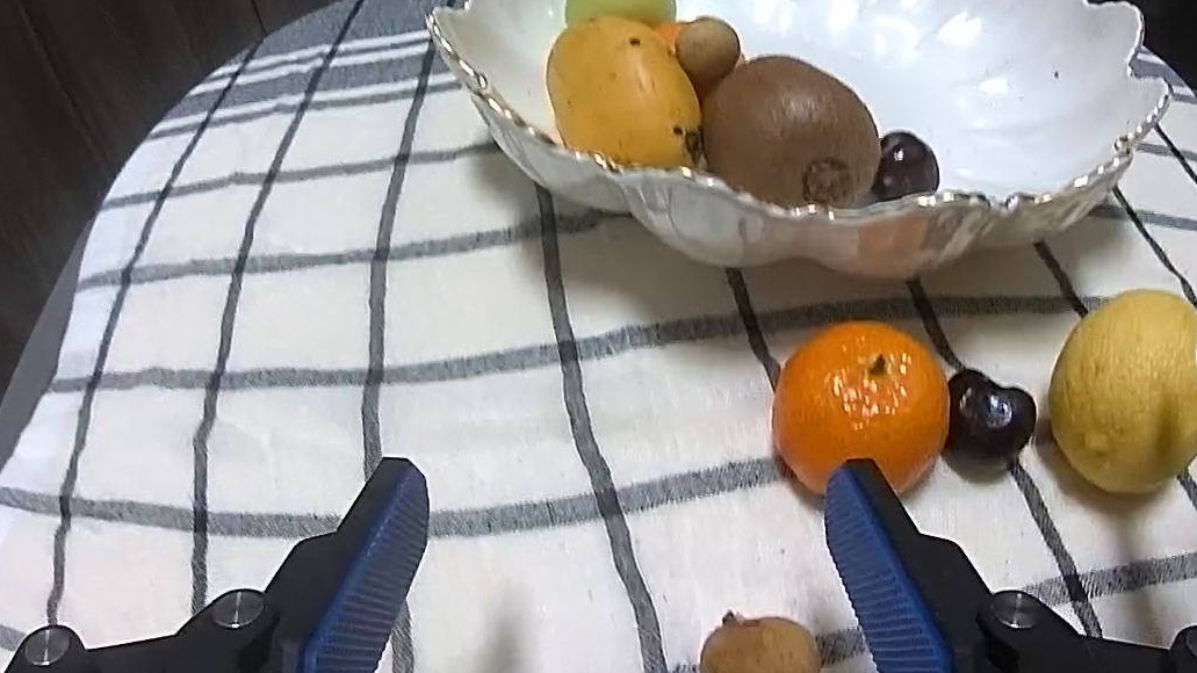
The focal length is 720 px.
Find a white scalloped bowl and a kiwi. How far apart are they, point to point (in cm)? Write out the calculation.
White scalloped bowl: pixel (966, 38), depth ~ 30.4 cm
Kiwi: pixel (792, 137), depth ~ 20.8 cm
Gap in the image plane ~ 13.8 cm
Depth gap = 30.4 - 20.8 = 9.6 cm
Distance = sqrt(gap in the image plane**2 + depth gap**2) = sqrt(13.8**2 + 9.6**2) = 16.8 cm
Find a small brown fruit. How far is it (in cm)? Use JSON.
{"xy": [759, 666], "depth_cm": 13.6}
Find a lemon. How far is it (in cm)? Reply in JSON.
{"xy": [1133, 410], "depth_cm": 14.7}
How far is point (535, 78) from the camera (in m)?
0.277
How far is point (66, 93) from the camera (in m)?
0.812
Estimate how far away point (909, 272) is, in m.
0.194
